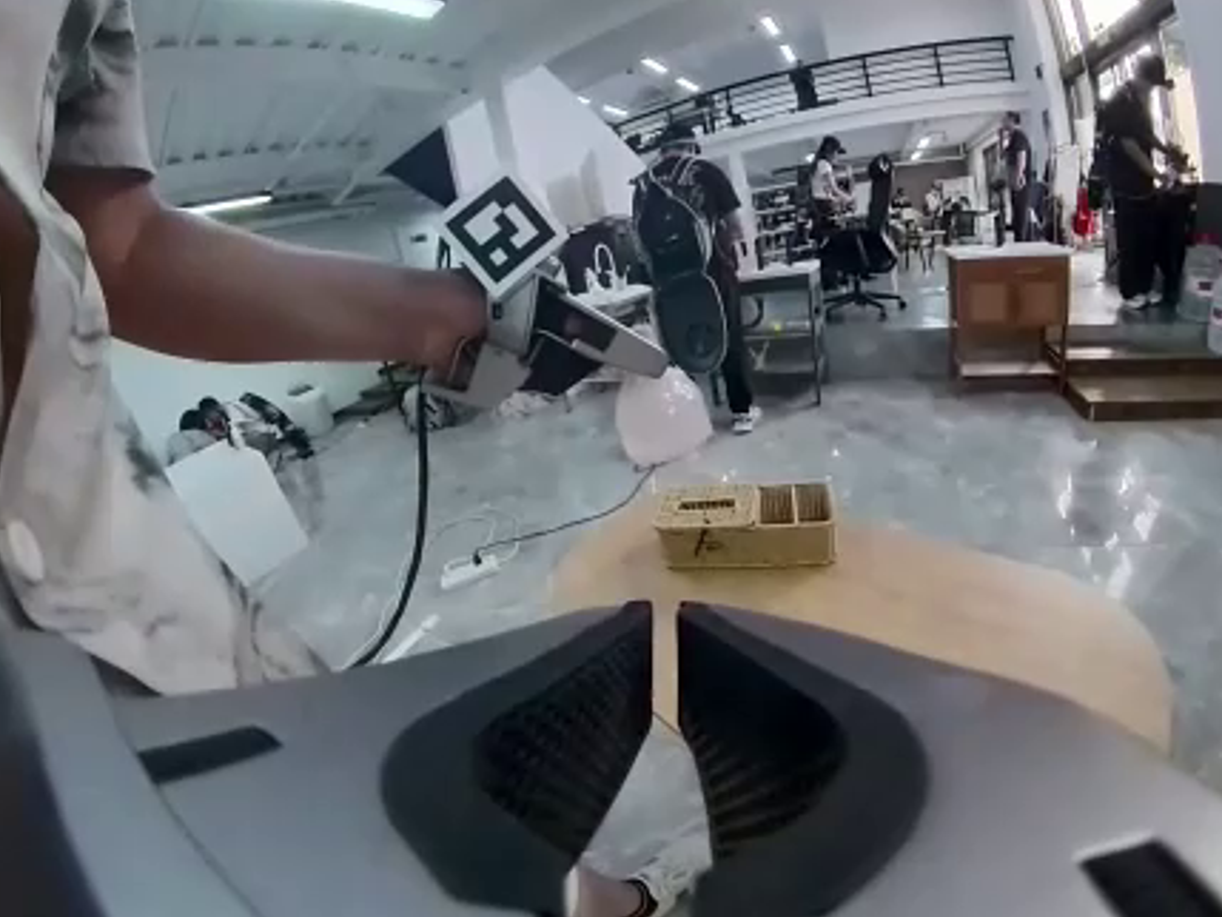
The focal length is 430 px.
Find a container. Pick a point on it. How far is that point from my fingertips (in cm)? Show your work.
Where the fingertips would meet: at (642, 600), depth: about 10.7 cm
Container: at (739, 525), depth: about 72.2 cm
Forward = object depth - fingertip depth = 72.2 - 10.7 = 61.5 cm
Right of the fingertips: about 12.7 cm
Down from the fingertips: about 16.7 cm
Distance = sqrt(forward^2 + right^2 + down^2) = sqrt(61.5^2 + 12.7^2 + 16.7^2) = 65.0 cm
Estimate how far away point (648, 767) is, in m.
0.839
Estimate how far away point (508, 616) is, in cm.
139.1
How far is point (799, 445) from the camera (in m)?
2.131
